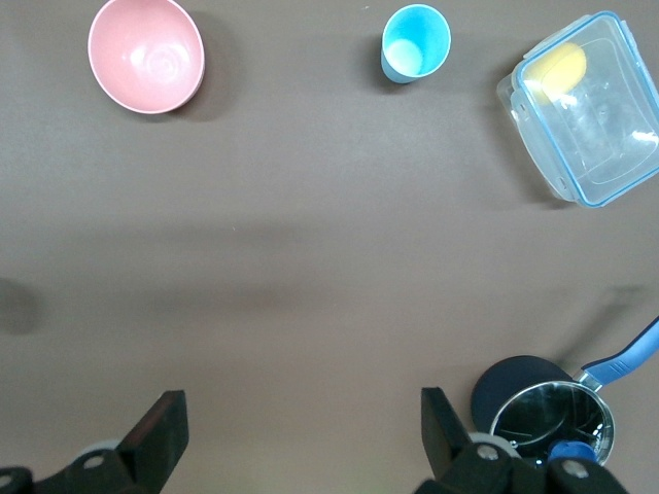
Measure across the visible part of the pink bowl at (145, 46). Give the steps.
Actual size ≈ 13.3 cm
Edge pixels: (90, 57), (204, 57)
Size in the image = 204 - 90 = 114 px
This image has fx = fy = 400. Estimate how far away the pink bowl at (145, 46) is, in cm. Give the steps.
Depth = focal length × actual size / size in the image = 400 × 13.3 / 114 = 46.7 cm
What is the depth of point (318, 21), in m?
0.507
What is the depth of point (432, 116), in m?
0.532
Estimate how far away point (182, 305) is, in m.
0.575
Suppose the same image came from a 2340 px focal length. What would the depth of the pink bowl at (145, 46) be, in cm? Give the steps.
Depth = focal length × actual size / size in the image = 2340 × 13.3 / 114 = 273.0 cm
